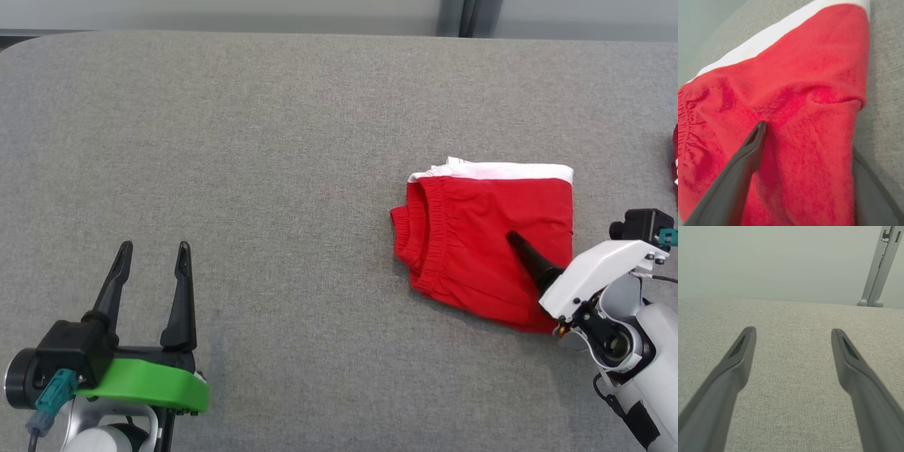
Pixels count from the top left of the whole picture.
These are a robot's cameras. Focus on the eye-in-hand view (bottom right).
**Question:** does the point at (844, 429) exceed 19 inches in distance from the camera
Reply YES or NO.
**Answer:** NO

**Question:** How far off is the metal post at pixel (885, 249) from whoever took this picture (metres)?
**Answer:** 0.614 metres

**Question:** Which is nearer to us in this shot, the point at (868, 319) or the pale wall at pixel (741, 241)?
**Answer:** The point at (868, 319)

